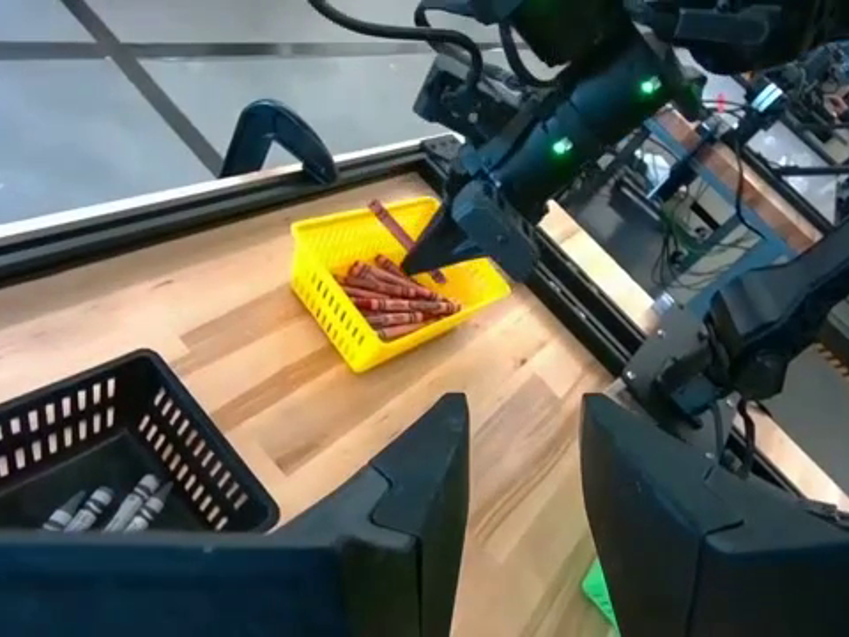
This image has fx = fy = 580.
Sweeping left in the camera image, does the gripper travel toward or away from the grey-blue crayon near column 149, row 483? -> toward
Which way should the gripper drift, left or right, to steer clear of the grey crayon near column 62, row 515? -> right
